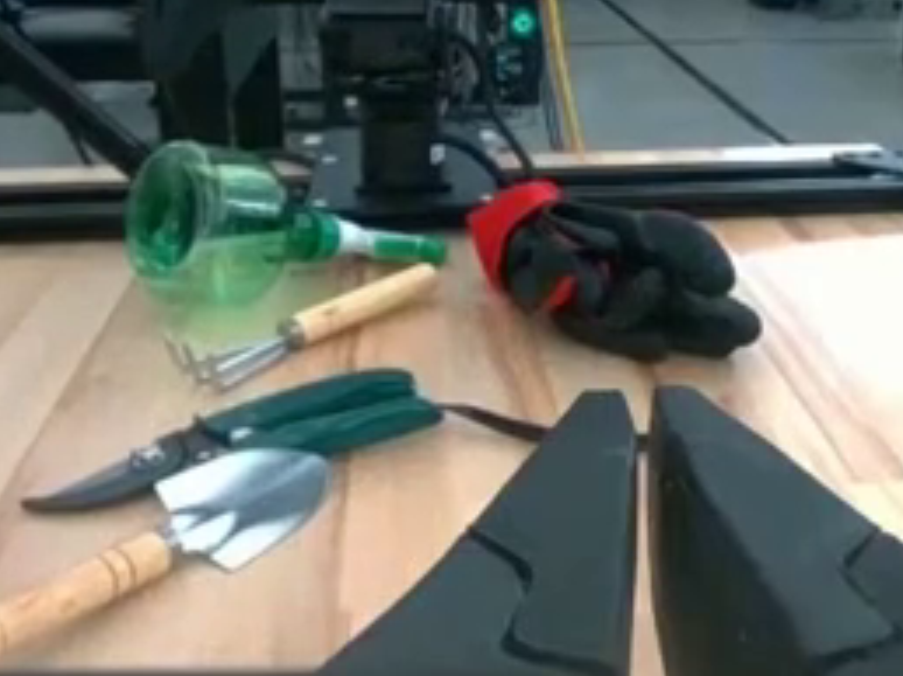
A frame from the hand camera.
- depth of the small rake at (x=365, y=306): 602 mm
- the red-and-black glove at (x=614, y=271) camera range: 581 mm
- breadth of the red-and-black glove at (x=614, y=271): 74 mm
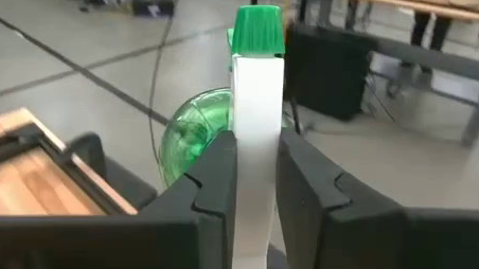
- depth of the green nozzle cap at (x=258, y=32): 99 mm
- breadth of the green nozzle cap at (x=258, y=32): 15 mm
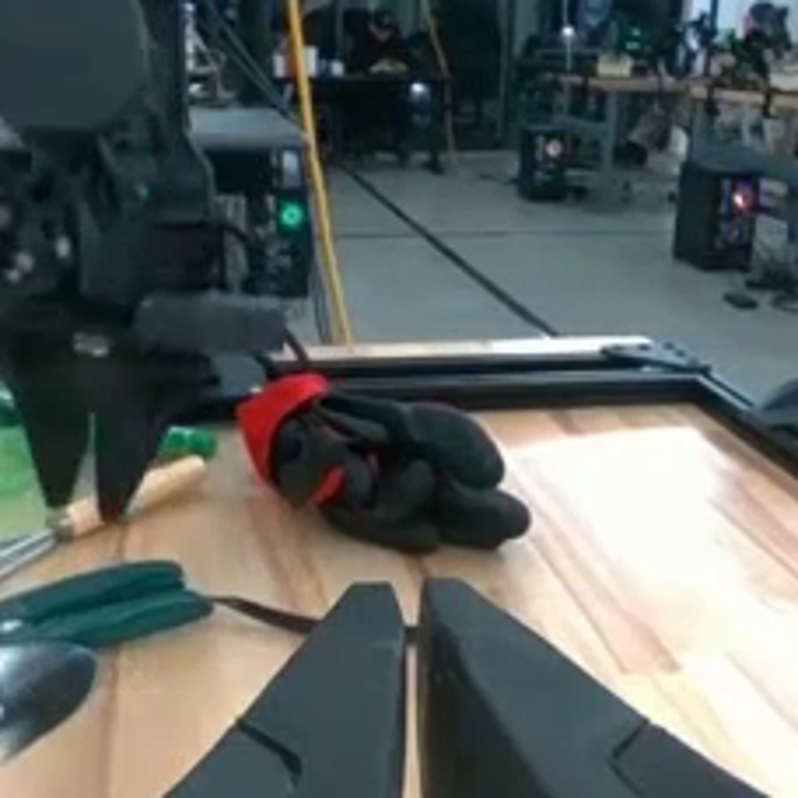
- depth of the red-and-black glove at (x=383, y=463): 582 mm
